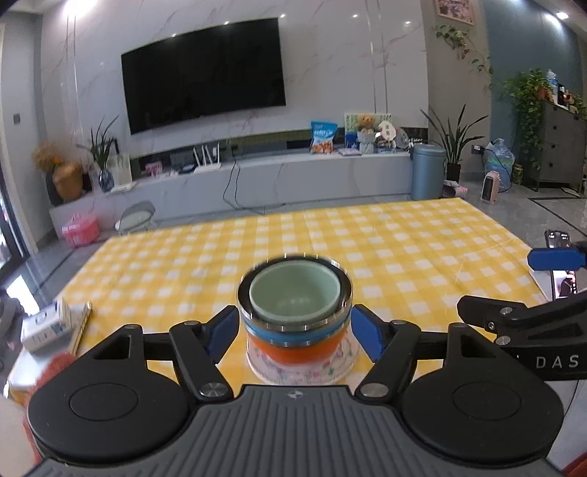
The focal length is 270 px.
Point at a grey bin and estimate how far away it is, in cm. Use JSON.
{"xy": [429, 158], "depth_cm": 161.1}
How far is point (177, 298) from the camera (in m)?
0.459
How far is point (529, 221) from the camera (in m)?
1.425
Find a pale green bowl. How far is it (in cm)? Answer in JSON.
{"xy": [292, 292], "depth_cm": 31.0}
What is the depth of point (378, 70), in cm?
171.1
